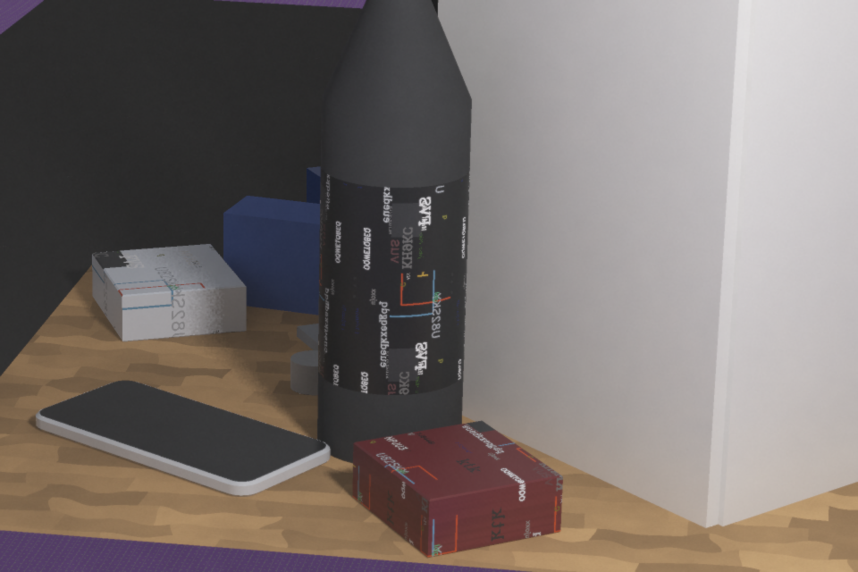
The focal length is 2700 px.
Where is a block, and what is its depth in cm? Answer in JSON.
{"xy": [275, 252], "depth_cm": 160.6}
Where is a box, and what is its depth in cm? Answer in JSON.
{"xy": [457, 488], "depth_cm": 128.5}
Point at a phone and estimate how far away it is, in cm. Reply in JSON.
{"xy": [184, 437], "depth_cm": 139.7}
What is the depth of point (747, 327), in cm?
129.8
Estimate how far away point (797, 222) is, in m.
1.301
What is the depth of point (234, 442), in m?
1.391
